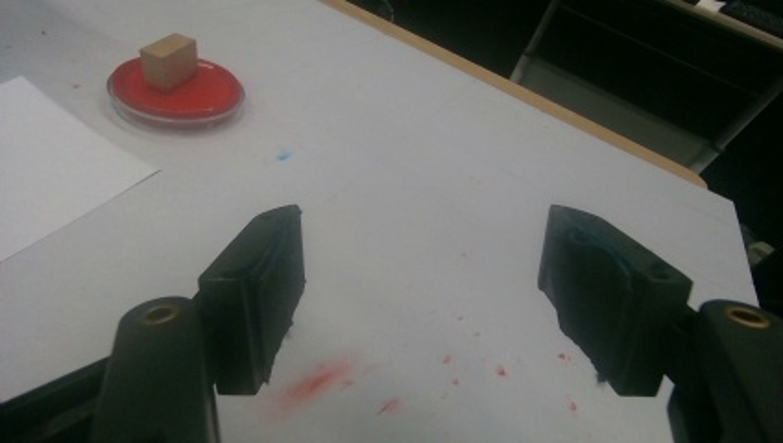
To reach the horizontal middle of the picture, the small wooden block located at <170, 59> must slide right.
Centring the round red ink dish located at <202, 104> horizontally in the photo means moving it to the right.
